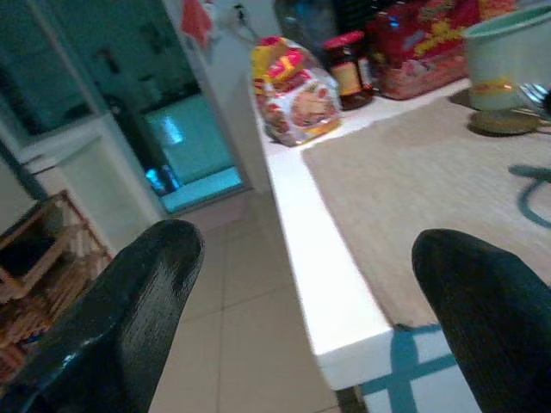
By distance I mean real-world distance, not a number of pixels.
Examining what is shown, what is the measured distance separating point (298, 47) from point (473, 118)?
23.0 cm

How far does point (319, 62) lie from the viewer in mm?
543

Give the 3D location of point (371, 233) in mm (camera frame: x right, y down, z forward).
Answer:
(68, 18, 254)

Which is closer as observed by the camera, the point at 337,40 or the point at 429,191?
the point at 429,191

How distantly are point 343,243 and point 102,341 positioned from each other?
21.5 centimetres

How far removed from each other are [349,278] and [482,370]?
149 mm

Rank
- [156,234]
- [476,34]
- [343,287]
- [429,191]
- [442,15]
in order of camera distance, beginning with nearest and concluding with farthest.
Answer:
[156,234]
[343,287]
[429,191]
[476,34]
[442,15]

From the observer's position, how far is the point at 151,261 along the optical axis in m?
0.07

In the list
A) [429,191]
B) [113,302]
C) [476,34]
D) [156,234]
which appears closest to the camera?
[113,302]

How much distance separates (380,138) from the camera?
39.9cm

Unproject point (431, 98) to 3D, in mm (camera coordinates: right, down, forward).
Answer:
(203, -147, 459)

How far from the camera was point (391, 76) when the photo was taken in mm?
485

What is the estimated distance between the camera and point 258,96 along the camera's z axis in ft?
1.63

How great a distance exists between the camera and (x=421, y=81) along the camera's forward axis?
473 millimetres

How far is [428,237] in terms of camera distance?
3.83 inches

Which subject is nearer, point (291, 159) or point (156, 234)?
point (156, 234)

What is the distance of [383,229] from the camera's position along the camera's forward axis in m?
0.25

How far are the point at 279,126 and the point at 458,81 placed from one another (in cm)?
25.2

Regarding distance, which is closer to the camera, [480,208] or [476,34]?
[480,208]

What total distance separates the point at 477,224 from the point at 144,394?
0.22 m

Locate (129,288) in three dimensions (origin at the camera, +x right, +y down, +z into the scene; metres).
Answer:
(-0.027, 0.015, 0.065)

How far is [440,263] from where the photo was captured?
0.293 ft

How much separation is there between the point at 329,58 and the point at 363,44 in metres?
0.05
